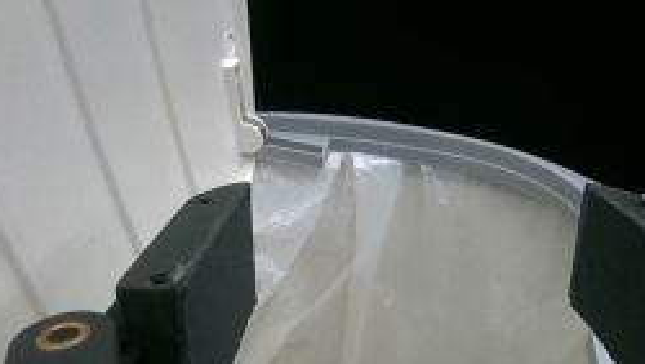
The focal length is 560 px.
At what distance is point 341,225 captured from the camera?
221mm

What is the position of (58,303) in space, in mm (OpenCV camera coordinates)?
(-55, 26, 122)

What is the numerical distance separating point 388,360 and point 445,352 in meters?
0.025

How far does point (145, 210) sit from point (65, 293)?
3.4cm

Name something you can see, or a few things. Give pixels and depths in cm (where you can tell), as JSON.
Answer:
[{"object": "lid", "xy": [14, 109], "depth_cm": 10.7}, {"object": "grey ring", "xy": [439, 151]}, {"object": "bag", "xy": [401, 303], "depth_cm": 23.1}, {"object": "small white hinge pin", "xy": [233, 96], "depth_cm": 19.7}]

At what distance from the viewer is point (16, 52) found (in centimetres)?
10.6

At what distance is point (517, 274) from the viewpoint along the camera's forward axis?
0.212 m

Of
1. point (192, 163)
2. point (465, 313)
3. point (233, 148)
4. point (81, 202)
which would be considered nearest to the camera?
point (81, 202)

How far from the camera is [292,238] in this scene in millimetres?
214

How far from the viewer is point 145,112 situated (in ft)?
0.488

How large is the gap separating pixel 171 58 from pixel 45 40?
48mm

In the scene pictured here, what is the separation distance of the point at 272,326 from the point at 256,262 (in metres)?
0.041

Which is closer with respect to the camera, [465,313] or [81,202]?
[81,202]

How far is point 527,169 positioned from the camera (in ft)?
0.654

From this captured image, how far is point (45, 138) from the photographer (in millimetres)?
115

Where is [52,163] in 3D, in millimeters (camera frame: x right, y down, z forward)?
(-54, -4, 118)

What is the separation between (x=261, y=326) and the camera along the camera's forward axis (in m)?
0.236

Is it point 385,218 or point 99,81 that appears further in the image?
point 385,218
